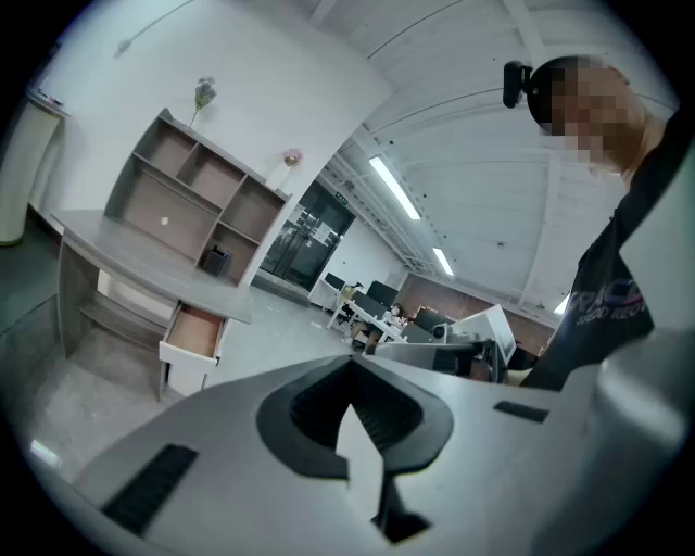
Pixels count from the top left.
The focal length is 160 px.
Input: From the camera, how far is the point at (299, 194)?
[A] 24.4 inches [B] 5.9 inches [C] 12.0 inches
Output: A
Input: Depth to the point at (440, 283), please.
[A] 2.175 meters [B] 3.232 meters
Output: B
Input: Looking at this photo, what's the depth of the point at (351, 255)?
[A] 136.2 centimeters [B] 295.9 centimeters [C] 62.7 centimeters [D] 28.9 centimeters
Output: B
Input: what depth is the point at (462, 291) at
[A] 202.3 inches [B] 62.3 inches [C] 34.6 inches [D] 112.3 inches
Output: D
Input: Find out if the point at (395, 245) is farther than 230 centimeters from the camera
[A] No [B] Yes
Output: B
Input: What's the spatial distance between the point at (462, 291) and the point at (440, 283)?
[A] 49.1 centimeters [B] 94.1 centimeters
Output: A
